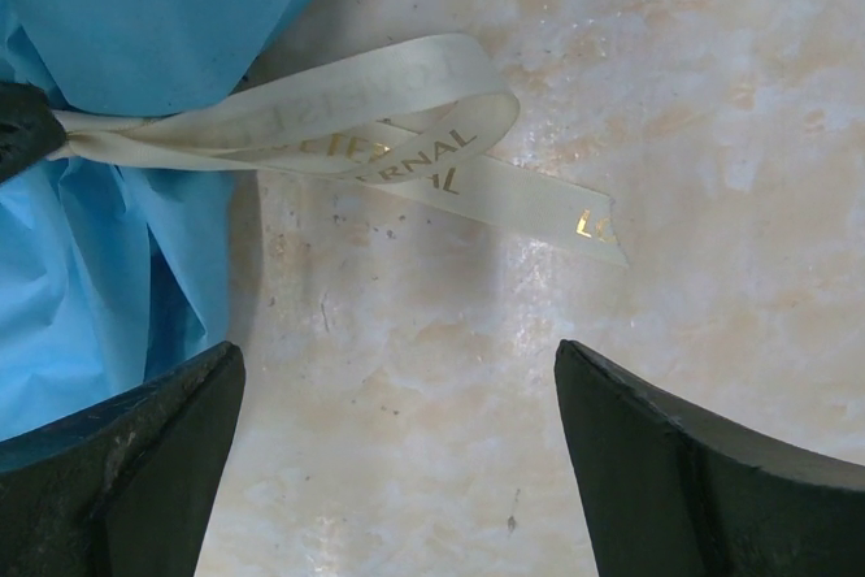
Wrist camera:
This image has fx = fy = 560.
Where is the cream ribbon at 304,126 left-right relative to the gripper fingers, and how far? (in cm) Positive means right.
-2.8
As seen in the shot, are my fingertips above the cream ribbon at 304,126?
no
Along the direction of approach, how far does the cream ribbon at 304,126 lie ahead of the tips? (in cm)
5.9
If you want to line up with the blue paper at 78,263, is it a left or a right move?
left
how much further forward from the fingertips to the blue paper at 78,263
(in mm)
29
